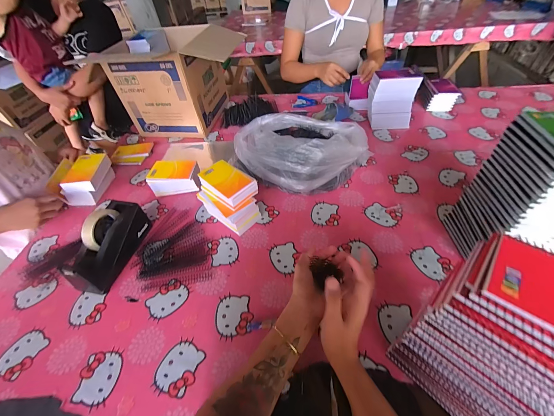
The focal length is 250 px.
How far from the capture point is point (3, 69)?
4.729 ft

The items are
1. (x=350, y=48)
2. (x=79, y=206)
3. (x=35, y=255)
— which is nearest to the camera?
(x=35, y=255)

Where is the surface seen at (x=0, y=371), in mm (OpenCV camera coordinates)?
(-515, 304, 463)

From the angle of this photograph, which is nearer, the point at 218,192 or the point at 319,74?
the point at 218,192

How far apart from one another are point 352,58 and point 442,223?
2.931 feet

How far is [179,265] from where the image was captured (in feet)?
1.918

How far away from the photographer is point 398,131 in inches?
35.70

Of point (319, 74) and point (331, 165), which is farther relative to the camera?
point (319, 74)

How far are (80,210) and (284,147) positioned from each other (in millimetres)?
649

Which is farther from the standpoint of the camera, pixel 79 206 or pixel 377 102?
pixel 377 102

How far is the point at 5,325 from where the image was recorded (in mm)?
529

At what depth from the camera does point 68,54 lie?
1170mm

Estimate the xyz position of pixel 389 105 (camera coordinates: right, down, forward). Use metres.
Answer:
(0.393, -0.357, 0.866)

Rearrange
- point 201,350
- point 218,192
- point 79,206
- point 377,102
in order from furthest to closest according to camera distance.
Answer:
point 377,102
point 79,206
point 218,192
point 201,350

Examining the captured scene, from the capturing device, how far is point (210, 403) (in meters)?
0.342

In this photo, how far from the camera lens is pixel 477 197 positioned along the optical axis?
0.505 metres

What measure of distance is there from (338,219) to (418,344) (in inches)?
14.05

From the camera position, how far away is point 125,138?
1031 mm

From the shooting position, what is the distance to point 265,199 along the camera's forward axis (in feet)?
2.330

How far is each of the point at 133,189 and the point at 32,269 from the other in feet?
1.046

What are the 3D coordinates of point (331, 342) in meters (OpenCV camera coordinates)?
(0.075, 0.184, 0.341)

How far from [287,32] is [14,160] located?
1058mm

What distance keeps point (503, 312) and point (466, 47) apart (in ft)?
8.253
